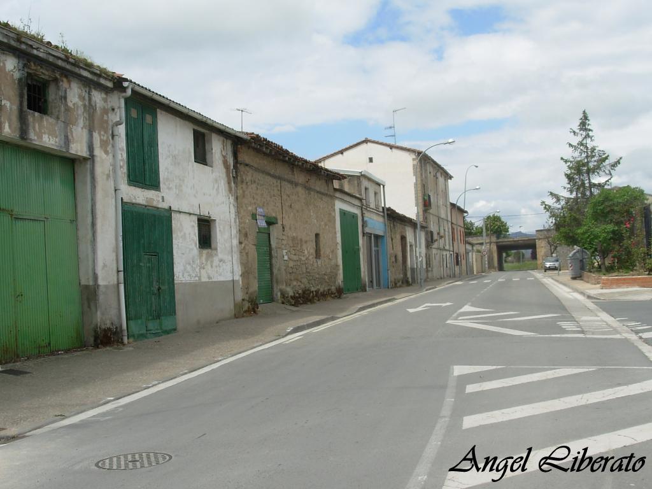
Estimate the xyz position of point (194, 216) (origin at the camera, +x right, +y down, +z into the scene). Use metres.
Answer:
(-3.29, -0.71, 14.82)

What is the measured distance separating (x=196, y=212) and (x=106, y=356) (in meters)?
5.15

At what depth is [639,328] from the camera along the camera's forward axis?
11.2m

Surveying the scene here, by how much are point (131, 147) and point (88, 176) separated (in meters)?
1.51

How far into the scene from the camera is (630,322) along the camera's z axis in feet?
39.8

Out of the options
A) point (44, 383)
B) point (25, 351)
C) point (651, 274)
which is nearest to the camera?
point (44, 383)

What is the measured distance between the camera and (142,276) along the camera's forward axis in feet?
41.7

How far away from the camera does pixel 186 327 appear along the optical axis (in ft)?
46.4

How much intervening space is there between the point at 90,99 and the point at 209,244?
5262 mm

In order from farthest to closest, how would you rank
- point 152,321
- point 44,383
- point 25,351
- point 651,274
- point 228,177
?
1. point 651,274
2. point 228,177
3. point 152,321
4. point 25,351
5. point 44,383

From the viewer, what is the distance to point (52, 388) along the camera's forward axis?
26.7 feet

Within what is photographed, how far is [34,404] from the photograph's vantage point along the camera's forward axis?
23.9 ft

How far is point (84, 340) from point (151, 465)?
7.39m

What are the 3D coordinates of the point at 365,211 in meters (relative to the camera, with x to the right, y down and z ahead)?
(2.03, -1.70, 30.77)

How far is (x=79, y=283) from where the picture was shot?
11.3 metres

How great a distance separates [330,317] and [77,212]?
7652 millimetres

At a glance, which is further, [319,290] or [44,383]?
[319,290]

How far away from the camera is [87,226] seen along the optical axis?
11320mm

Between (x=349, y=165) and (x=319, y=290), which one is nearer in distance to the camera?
(x=319, y=290)

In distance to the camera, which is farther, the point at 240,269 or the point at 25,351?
the point at 240,269

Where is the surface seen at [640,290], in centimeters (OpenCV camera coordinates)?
(1037, 152, 1956)

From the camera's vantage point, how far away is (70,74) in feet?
36.0

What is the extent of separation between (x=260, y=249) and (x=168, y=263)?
17.0ft
